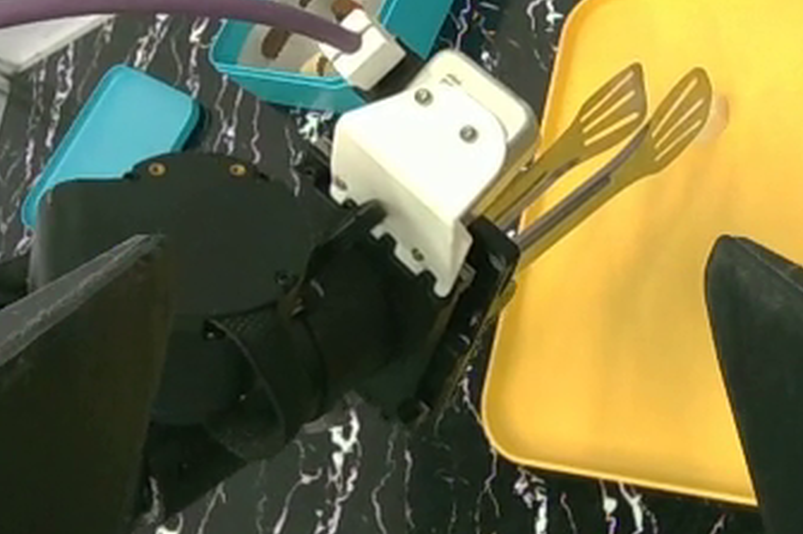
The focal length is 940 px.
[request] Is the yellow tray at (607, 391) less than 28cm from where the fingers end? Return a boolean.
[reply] False
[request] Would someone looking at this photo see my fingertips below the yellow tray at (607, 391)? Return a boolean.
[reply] False
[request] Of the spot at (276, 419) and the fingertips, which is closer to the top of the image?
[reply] The fingertips
